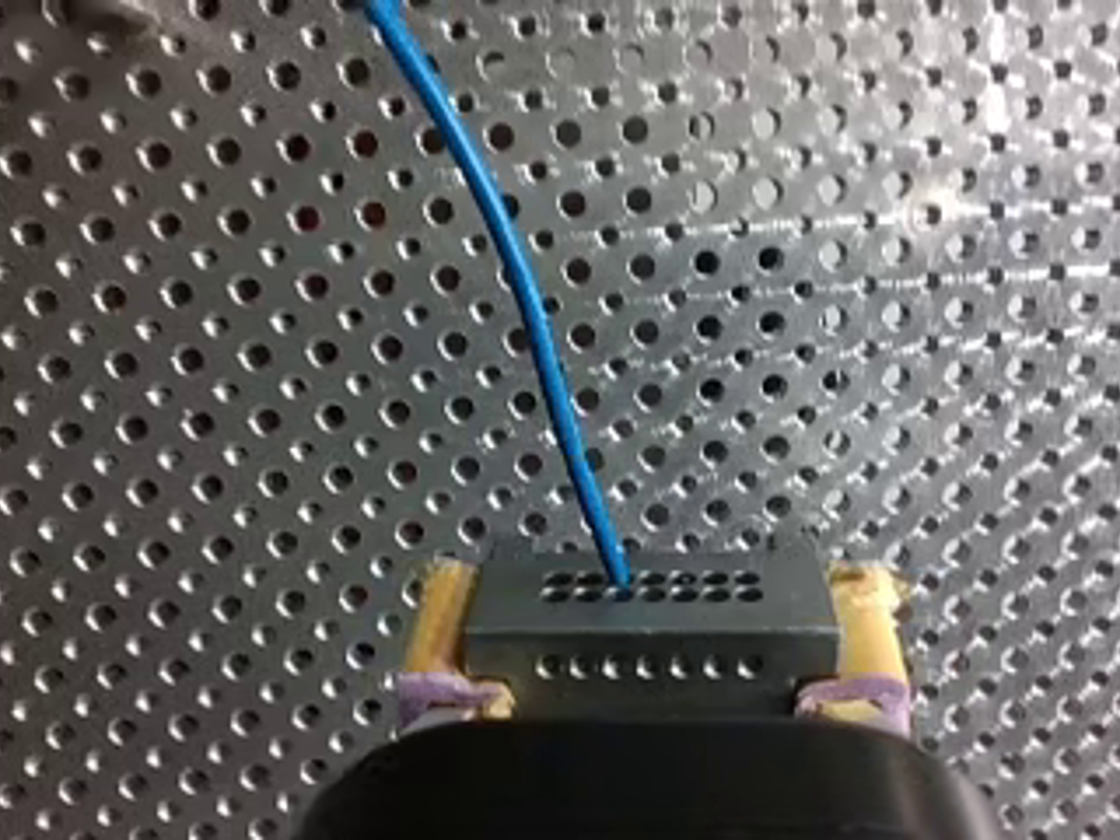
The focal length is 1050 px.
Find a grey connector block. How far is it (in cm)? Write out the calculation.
Location: (694, 645)
Edge pixels: (467, 628), (838, 628)
Size in pixels = 838 − 467 = 371 px
Real size ≈ 3.7 cm
Depth = focal length × real size / size in pixels = 1050 × 3.7 / 371 = 10.5 cm
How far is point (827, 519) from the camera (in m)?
0.335
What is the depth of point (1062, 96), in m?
0.309
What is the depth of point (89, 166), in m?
0.303
